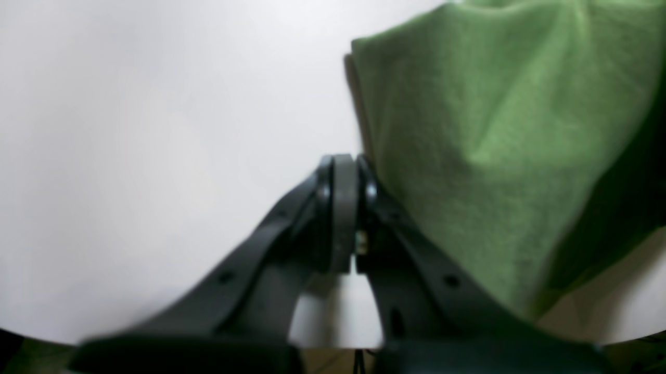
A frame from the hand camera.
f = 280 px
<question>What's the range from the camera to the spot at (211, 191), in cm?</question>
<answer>10 centimetres from the camera.</answer>
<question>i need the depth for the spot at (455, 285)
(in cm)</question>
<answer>About 6 centimetres from the camera.</answer>
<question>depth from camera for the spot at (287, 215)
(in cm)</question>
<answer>Estimated at 9 centimetres.</answer>
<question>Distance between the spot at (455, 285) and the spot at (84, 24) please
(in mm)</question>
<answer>They're about 125 millimetres apart.</answer>
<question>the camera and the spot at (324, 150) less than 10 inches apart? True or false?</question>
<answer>true</answer>
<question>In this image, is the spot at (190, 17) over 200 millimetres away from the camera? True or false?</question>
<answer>false</answer>
